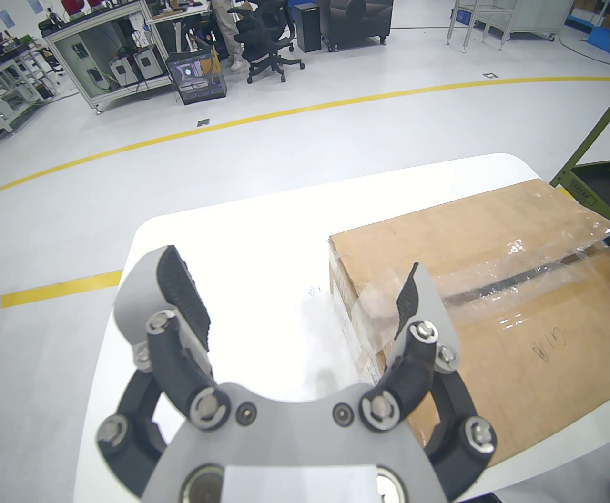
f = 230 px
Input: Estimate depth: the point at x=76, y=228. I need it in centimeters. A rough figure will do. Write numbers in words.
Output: One hundred fifty-two centimetres
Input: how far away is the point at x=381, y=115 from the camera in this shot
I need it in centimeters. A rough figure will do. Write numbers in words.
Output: One hundred ninety-one centimetres
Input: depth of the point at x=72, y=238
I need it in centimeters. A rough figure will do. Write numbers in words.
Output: One hundred forty-seven centimetres
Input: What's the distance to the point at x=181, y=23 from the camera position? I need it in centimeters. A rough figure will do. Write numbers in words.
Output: Two hundred fourteen centimetres
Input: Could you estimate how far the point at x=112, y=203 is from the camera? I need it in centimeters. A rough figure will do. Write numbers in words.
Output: One hundred sixty-three centimetres
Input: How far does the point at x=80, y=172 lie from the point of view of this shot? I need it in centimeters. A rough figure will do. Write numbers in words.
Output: One hundred ninety-three centimetres
